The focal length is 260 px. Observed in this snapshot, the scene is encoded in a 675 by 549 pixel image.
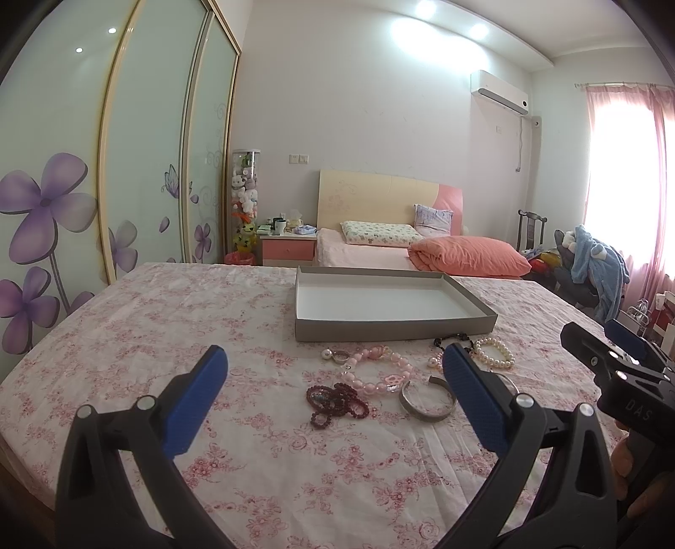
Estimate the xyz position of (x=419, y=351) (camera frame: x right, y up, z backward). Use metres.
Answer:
(0.115, -0.104, -0.335)

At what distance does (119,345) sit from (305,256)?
1917mm

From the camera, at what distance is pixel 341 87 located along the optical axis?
1.998m

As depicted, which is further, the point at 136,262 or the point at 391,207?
the point at 391,207

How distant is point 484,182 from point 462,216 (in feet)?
1.805

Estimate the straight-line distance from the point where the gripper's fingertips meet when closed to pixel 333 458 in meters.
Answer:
0.130

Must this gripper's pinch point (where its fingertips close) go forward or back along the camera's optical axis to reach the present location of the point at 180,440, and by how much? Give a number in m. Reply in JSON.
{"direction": "back", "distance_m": 0.072}

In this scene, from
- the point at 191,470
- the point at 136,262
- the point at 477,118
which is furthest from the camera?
the point at 477,118

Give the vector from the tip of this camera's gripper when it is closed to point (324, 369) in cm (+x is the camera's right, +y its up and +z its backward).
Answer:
(-1.4, -7.6, -16.1)

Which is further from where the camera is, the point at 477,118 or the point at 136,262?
the point at 477,118

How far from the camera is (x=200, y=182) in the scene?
63.64 inches

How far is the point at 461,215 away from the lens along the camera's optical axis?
246.5 centimetres

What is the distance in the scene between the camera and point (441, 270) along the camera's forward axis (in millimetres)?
1354

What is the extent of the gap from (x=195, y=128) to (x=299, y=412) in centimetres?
184.8

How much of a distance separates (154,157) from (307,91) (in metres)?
1.630

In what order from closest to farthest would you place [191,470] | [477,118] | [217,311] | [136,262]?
[191,470]
[217,311]
[136,262]
[477,118]

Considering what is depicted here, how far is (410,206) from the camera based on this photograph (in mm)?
2403

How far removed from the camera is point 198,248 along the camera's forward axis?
1696 millimetres

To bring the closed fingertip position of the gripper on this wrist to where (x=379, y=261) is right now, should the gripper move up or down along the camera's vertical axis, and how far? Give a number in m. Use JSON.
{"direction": "up", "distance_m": 0.125}

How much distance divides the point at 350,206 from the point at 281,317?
2084 millimetres

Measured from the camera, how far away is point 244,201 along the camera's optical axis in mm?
2078

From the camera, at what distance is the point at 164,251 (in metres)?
1.247

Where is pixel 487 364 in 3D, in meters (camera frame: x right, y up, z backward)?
(0.213, -0.125, -0.306)

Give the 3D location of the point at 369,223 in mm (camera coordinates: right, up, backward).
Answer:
(300, 480, -2338)

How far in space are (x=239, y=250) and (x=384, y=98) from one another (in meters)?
2.025

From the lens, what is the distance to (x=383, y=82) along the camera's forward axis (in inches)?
78.97

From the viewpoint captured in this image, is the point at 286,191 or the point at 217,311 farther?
the point at 286,191
